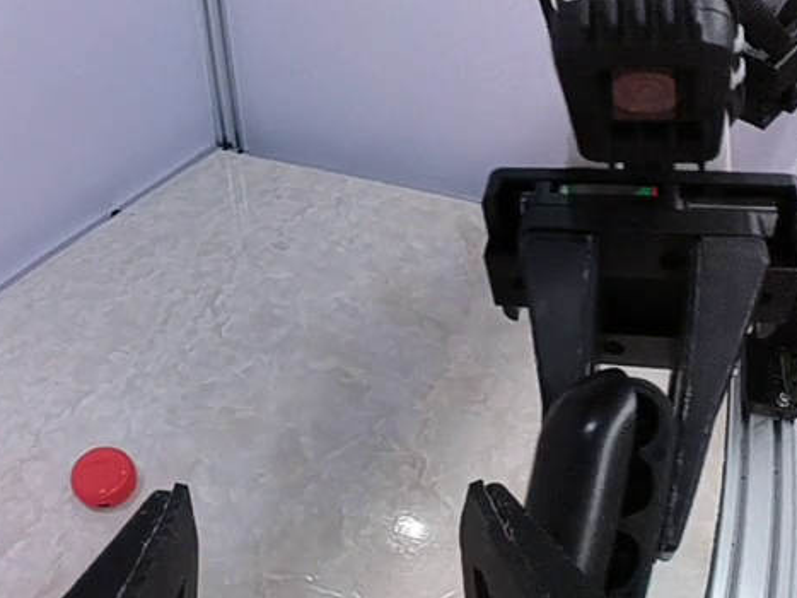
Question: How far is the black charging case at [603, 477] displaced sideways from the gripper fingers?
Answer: About 0.052 metres right, I think.

